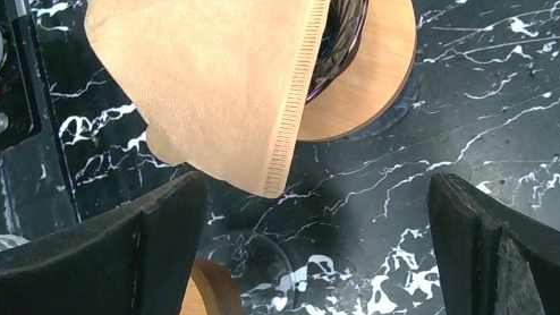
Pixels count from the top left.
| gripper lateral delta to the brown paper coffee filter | 46 mm left |
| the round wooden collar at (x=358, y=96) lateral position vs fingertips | 19 mm right |
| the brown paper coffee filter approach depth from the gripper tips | 69 mm |
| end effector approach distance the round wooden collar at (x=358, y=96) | 87 mm |
